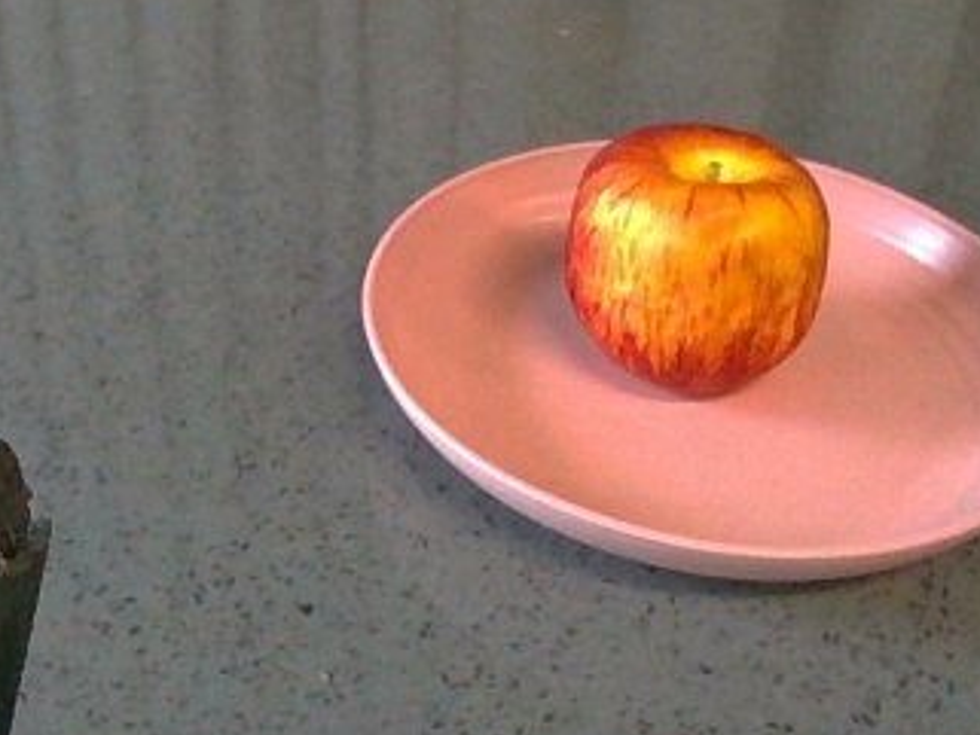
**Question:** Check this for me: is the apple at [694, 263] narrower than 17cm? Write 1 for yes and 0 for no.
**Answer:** 1

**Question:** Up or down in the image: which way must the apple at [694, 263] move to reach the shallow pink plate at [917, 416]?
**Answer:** down

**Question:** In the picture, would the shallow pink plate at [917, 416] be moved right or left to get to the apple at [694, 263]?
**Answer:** left

